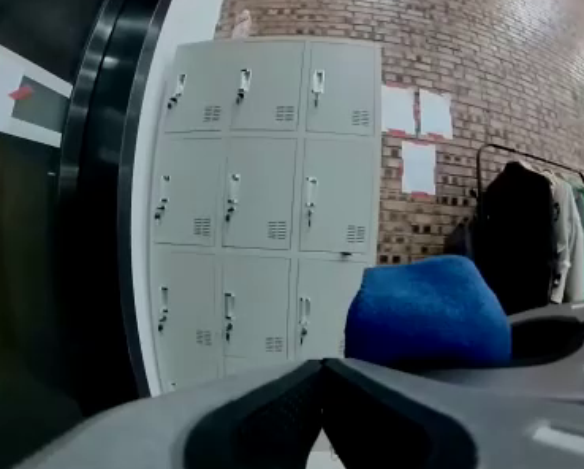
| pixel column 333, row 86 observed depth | 33in |
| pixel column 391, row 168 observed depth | 48in |
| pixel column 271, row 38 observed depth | 34in |
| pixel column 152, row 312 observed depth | 37in |
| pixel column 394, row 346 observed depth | 4in |
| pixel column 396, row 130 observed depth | 47in |
